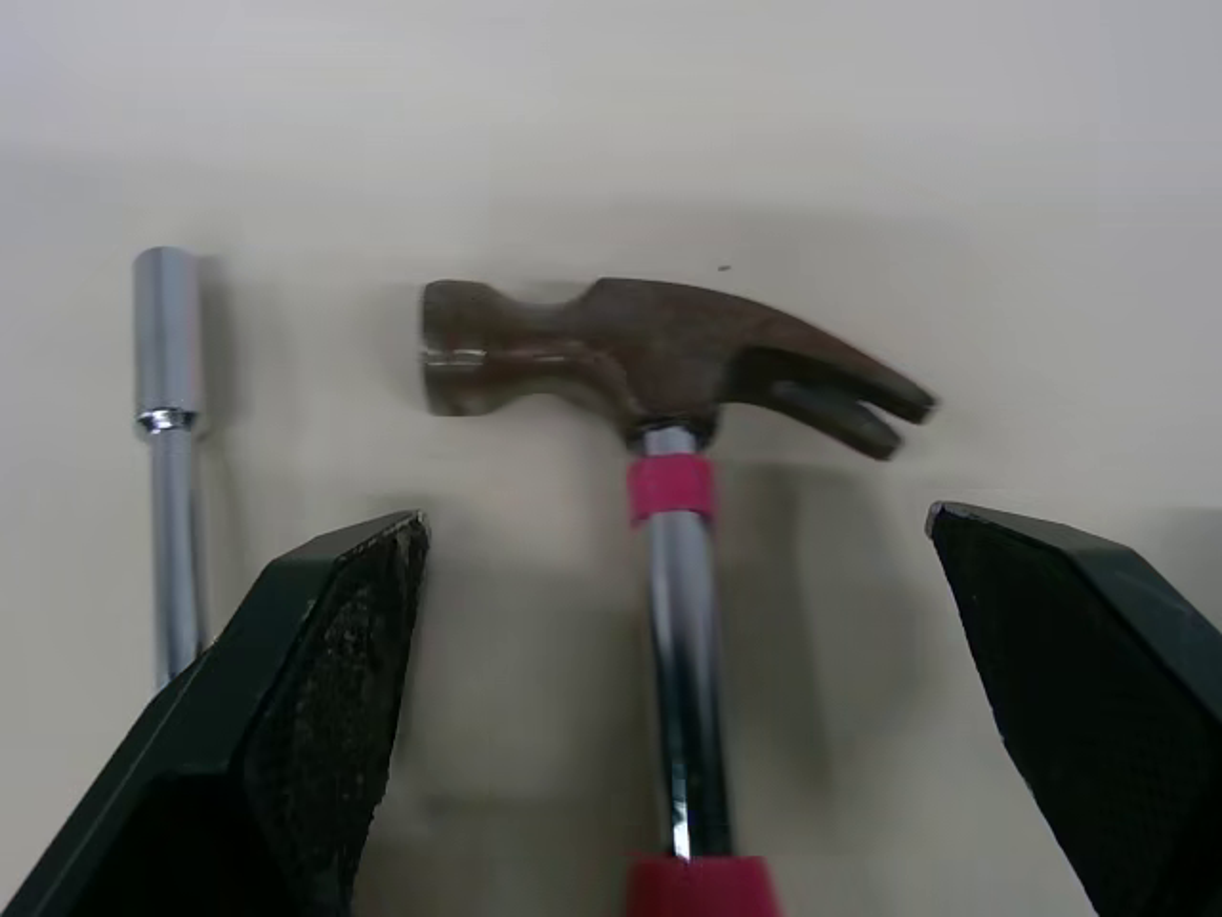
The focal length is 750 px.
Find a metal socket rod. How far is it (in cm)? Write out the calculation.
Position in the image: (684, 640)
Edges: (676, 511), (700, 854)
Span in the image = sqrt((700 - 676)^2 + (854 - 511)^2) = 344 px
Actual span: about 3.9 cm
Distance = focal length * actual span / span in the image = 750 * 3.9 / 344 = 8.5 cm
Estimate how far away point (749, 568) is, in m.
0.108
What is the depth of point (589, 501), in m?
0.110
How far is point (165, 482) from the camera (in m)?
0.096
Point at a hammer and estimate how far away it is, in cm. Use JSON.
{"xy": [652, 354], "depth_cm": 10.2}
